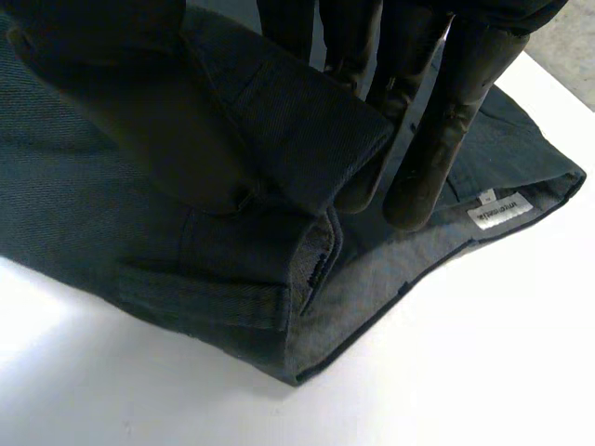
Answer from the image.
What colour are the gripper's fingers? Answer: Black
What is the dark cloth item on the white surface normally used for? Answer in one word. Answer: Wearing
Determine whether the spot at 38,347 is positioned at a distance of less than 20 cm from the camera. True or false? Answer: True
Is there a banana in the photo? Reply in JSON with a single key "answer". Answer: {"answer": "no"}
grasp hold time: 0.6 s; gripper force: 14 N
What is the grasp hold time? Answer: 0.6 s
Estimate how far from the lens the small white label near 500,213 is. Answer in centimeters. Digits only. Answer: 27.1
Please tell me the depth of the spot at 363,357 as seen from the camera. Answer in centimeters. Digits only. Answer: 17.0
